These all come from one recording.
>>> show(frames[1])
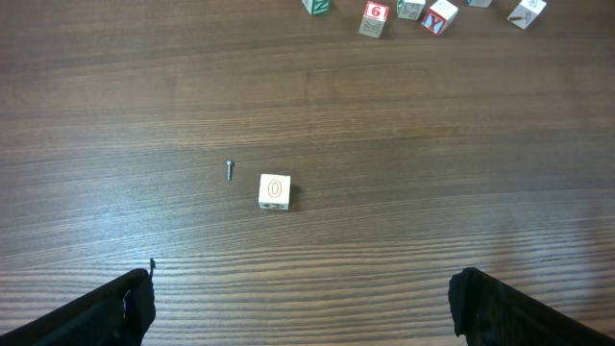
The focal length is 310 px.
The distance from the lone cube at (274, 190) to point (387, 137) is 15.9 centimeters.
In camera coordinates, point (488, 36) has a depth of 45.4 centimeters.
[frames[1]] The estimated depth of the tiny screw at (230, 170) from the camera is 35.0 centimeters.
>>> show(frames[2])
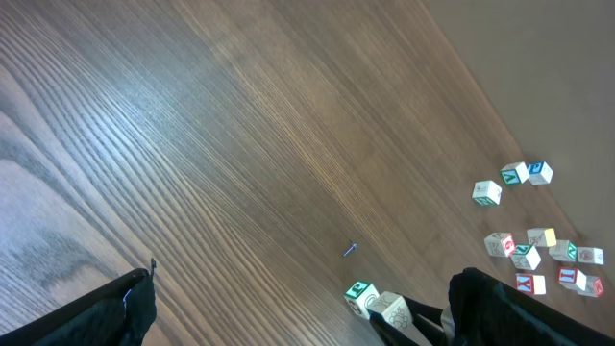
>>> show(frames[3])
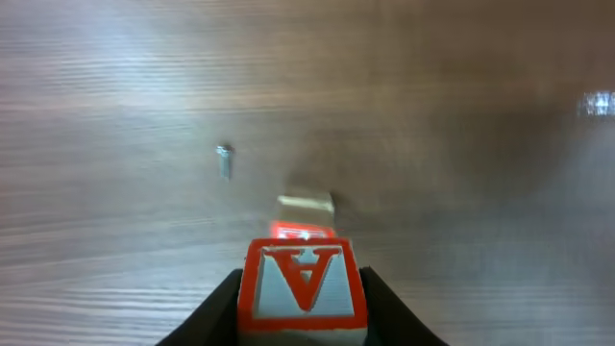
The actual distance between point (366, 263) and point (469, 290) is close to 7.9 centimeters.
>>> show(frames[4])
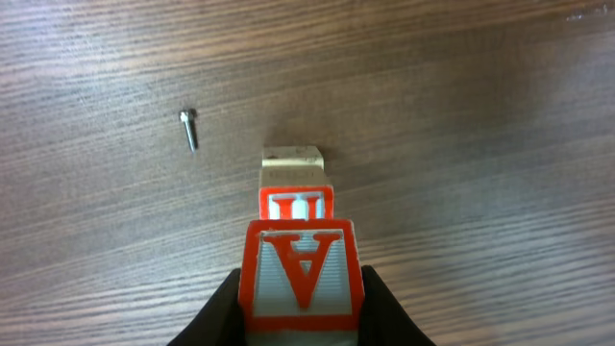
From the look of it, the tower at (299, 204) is 12.5 centimeters from the camera.
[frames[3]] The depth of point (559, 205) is 21.2 centimeters.
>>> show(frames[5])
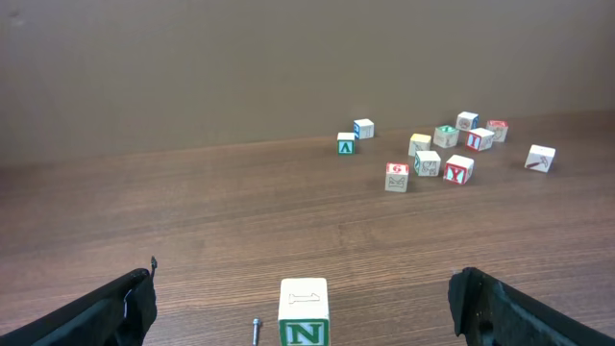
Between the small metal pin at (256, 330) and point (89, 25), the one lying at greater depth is point (89, 25).
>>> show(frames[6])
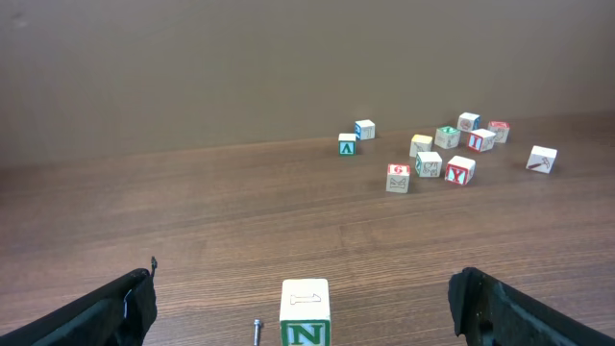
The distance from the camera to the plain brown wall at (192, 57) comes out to 53.8 centimeters.
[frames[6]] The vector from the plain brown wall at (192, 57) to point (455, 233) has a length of 49.4 centimeters.
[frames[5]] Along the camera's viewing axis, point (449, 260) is 33.2 centimeters out.
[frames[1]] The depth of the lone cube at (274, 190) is 31.7 centimeters.
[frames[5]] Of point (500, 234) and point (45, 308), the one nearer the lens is point (45, 308).
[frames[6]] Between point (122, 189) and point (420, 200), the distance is 45.4 centimeters.
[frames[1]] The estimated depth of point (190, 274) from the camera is 31.0 centimeters.
